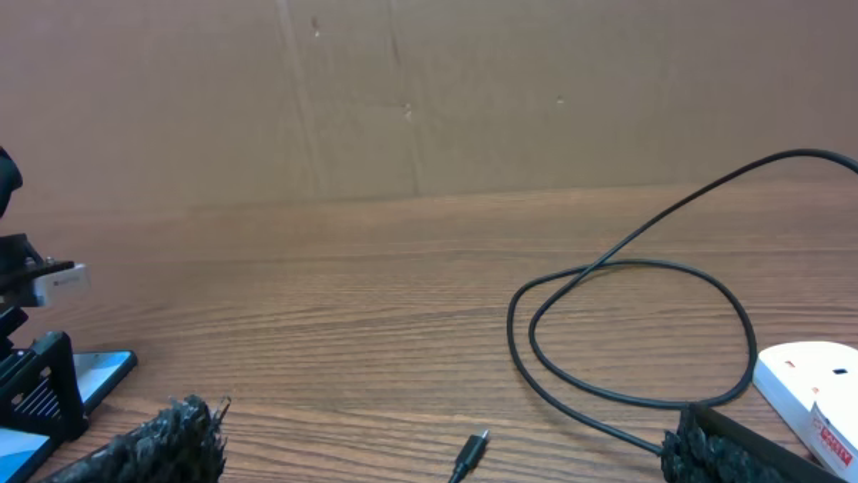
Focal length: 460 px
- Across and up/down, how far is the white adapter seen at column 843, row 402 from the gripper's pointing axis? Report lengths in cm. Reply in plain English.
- The sideways and vertical offset from the gripper's axis to the white adapter seen at column 843, row 402 is 20.6 cm to the right and 10.0 cm down.
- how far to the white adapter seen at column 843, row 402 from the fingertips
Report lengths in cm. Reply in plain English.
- Measured from the fingertips, the white adapter seen at column 843, row 402 is 25.7 cm away.
